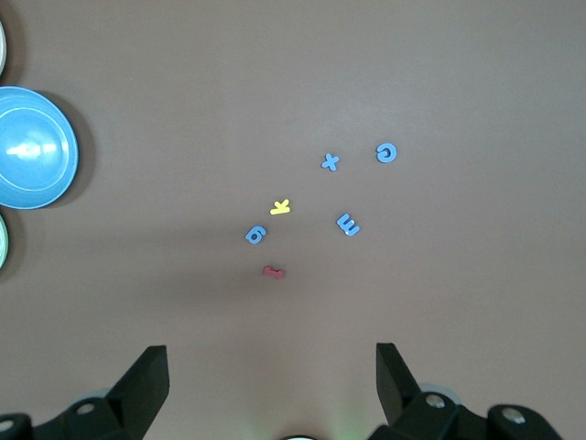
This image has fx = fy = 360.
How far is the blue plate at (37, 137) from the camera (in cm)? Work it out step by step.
Physical size: about 18.5 cm
Edges: (38, 94), (38, 207)
Apparent size = 207 - 94 = 113 px
Distance from the camera = focal length * physical size / apparent size = 360 * 18.5 / 113 = 58.9 cm
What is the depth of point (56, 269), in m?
0.638
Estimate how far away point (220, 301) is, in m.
0.639
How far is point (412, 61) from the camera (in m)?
0.563
